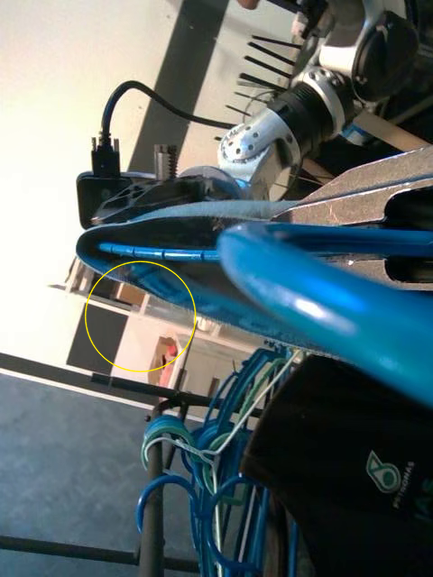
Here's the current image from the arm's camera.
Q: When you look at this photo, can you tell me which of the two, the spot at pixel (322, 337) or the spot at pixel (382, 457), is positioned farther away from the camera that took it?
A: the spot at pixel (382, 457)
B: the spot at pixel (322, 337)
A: A
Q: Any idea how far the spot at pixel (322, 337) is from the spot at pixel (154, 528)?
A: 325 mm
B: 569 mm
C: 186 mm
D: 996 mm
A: A
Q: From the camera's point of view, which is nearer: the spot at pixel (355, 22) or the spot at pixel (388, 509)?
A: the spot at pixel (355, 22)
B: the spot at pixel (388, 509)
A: A
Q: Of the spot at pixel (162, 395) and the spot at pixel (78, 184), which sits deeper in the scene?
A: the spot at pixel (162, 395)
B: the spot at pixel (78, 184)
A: A
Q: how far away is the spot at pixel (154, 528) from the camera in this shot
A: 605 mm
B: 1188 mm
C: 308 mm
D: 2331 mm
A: C
